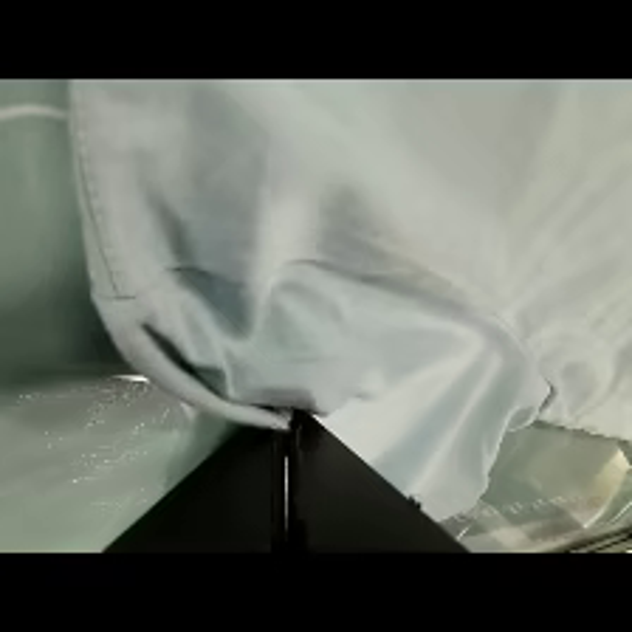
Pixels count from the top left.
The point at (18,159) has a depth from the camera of 109 millimeters.
